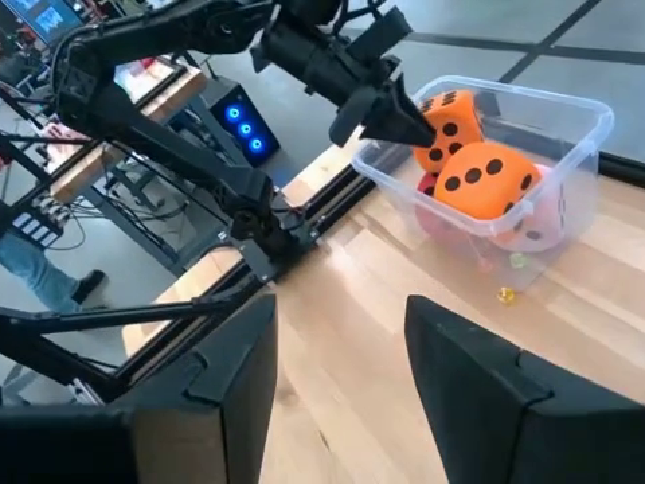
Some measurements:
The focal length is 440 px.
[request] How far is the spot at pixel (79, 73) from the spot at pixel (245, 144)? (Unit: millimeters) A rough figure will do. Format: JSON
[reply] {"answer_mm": 2036}
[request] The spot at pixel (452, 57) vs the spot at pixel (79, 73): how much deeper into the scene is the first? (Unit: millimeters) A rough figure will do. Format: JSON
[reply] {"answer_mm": 1976}
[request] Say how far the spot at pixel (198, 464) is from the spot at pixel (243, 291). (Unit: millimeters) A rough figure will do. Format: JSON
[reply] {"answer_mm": 682}
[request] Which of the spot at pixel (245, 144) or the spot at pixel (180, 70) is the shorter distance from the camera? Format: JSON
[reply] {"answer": "spot at pixel (180, 70)"}
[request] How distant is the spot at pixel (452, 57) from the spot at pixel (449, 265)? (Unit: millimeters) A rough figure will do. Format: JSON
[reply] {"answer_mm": 2268}
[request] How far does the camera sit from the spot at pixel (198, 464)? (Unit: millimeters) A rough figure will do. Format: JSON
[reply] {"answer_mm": 49}
